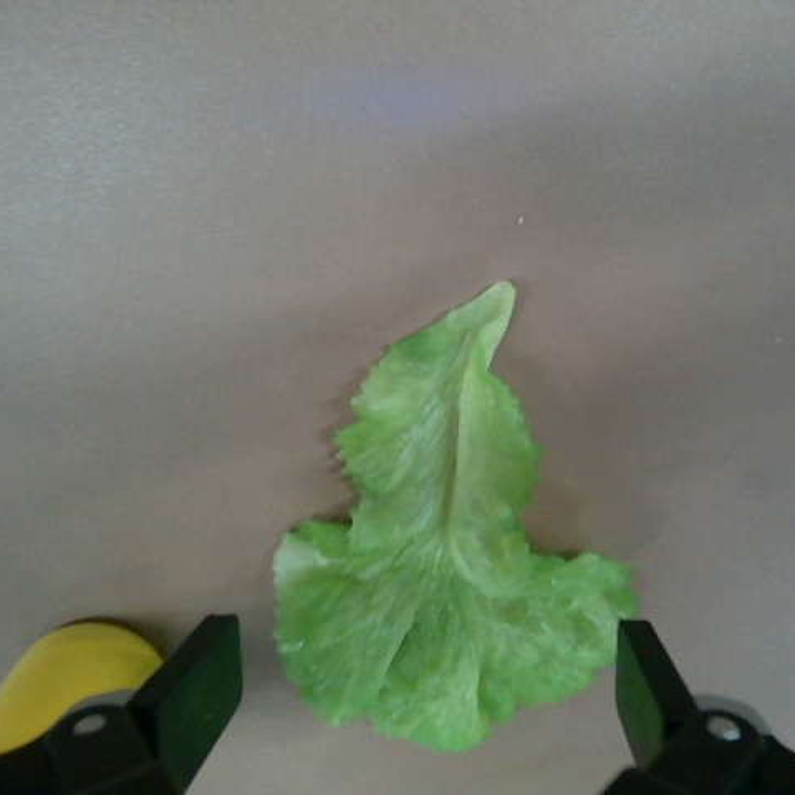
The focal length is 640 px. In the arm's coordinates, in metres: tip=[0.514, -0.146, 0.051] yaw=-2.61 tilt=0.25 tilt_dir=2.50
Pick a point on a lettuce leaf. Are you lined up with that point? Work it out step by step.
Lettuce leaf: pixel (426, 621)
Going straight down, the gripper lands at: (427, 545)
Offset right in the image: about -0.001 m
Offset up in the image: about -0.033 m
Image right, in the arm's axes = (cos(yaw), sin(yaw)) = (cos(-2.61), sin(-2.61)) = (-0.862, -0.507)
Image up, in the arm's axes = (-sin(yaw), cos(yaw)) = (0.507, -0.862)
Move = offset right * image right + offset up * image up = -0.001 * (-0.862, -0.507) + (-0.033) * (0.507, -0.862) = (-0.016, 0.029) m
Target = tip + move = (0.514, -0.146) + (-0.016, 0.029) = (0.498, -0.117) m
Distance to move = sqrt((-0.016)^2 + 0.029^2) = 0.033 m
Lined up (within 0.02 m)? 0.033 >= 0.02, so no
